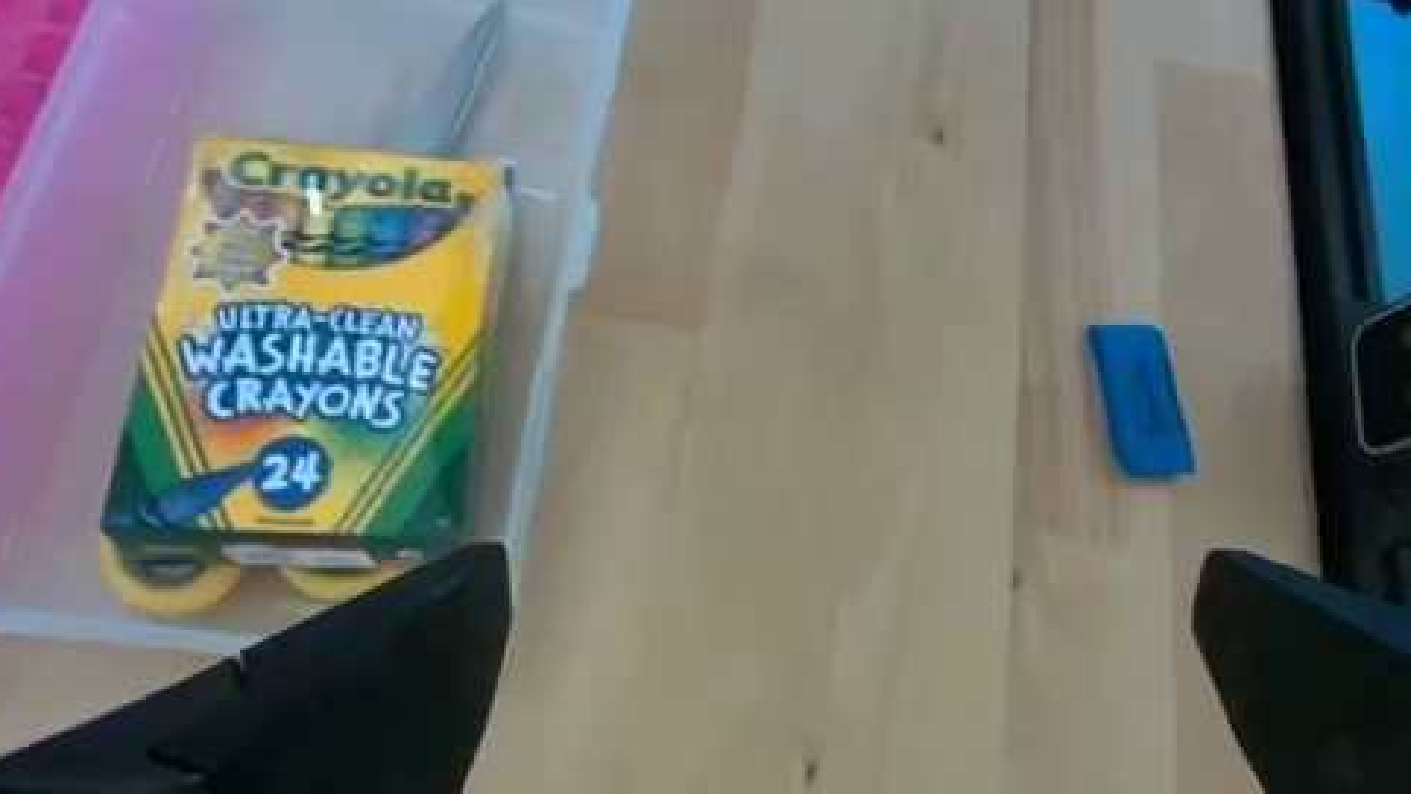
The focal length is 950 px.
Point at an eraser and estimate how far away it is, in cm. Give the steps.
Location: (1148, 435)
Edges: (1121, 325), (1159, 476)
Apparent size = √((1159 − 1121)² + (476 − 325)²) = 156 px
Actual size ≈ 4.8 cm
Distance = focal length × actual size / apparent size = 950 × 4.8 / 156 = 29.2 cm
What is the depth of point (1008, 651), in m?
0.251
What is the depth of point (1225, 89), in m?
0.336
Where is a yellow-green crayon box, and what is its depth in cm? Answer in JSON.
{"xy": [297, 443], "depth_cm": 20.2}
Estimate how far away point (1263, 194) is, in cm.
32.2
